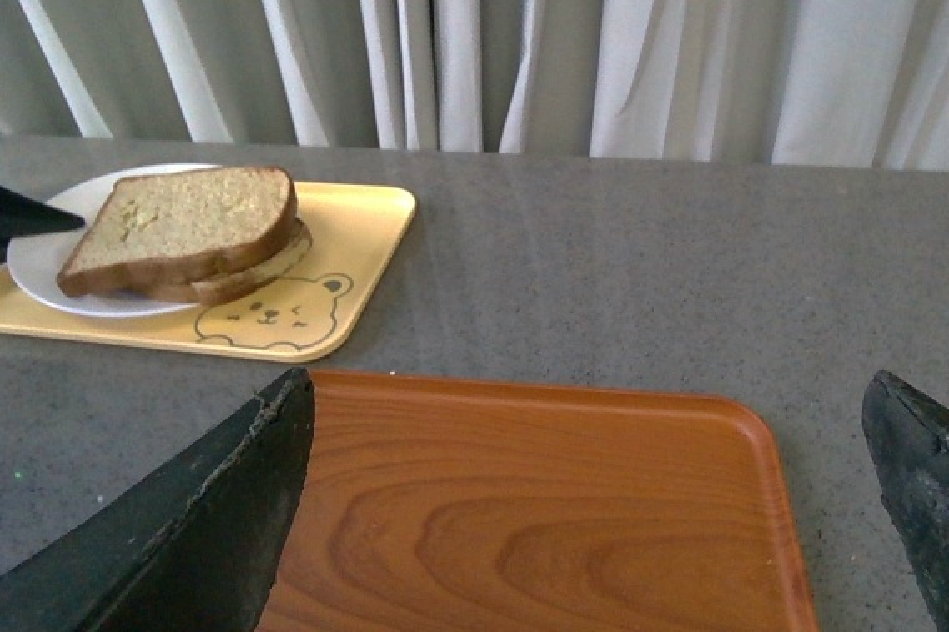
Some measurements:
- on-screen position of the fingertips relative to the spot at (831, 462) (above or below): Above.
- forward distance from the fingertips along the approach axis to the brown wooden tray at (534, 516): 14.9 centimeters.
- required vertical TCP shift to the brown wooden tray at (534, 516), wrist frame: Down: 22.6 centimeters.
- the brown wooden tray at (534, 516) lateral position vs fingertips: Left: 0.8 centimeters.
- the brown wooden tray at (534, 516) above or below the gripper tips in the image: Below.
